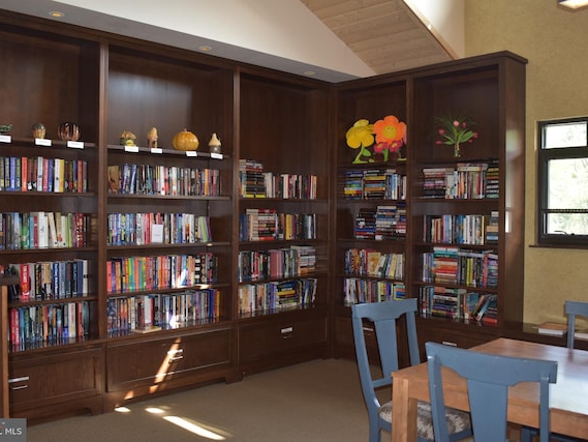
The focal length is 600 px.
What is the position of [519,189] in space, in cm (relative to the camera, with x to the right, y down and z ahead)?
(180, -25, 485)

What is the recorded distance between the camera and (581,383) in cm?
244

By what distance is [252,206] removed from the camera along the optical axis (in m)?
5.53

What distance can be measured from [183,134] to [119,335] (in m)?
1.60

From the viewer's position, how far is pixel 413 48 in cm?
520

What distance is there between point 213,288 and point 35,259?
140 centimetres

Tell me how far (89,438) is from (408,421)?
6.92ft

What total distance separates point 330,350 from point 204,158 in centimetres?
217

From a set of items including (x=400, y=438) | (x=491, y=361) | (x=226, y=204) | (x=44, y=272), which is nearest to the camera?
(x=491, y=361)

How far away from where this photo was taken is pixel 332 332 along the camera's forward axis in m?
5.72

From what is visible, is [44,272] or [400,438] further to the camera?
[44,272]

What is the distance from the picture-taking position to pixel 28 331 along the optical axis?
13.1 ft

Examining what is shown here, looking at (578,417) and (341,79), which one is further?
(341,79)

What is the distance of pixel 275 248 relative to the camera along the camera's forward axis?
5732mm

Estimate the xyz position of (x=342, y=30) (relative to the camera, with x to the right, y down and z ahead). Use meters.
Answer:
(0.41, -1.62, 5.16)

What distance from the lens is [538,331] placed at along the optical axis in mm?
4460

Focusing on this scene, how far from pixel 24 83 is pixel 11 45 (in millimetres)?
262

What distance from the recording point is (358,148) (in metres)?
5.81

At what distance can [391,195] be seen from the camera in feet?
17.8

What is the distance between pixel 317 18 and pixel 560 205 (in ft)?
8.22

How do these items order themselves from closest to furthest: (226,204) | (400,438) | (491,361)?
(491,361) < (400,438) < (226,204)

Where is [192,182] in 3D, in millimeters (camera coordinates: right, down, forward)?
(-806, -305, 4797)
